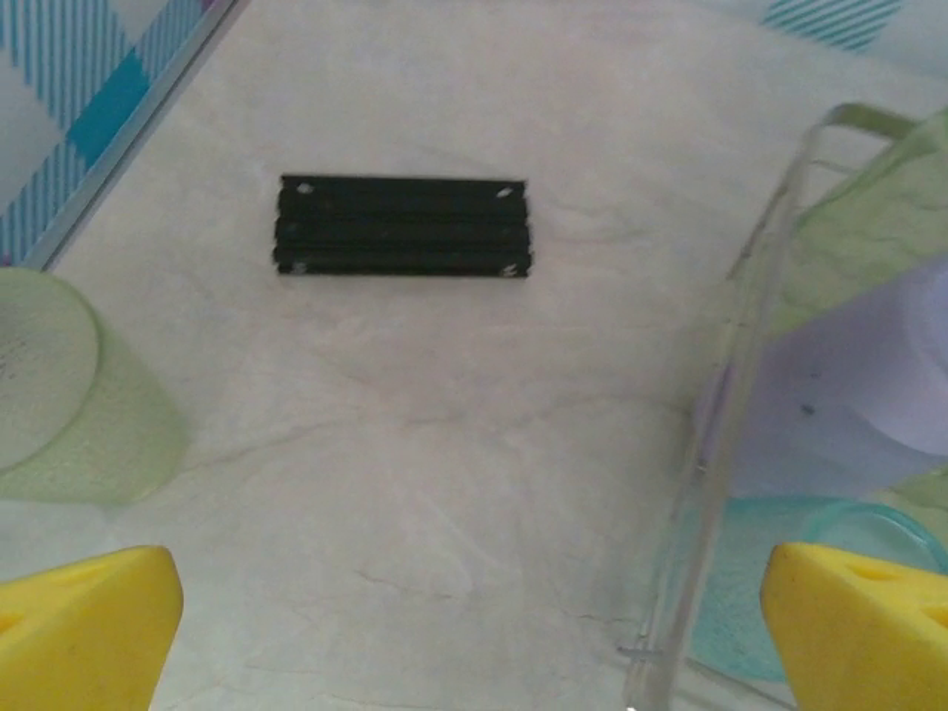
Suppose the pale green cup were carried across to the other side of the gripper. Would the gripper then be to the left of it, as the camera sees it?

yes

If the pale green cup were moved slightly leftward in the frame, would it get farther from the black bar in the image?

yes

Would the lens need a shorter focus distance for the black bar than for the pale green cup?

no

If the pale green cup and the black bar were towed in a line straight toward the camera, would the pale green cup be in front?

yes

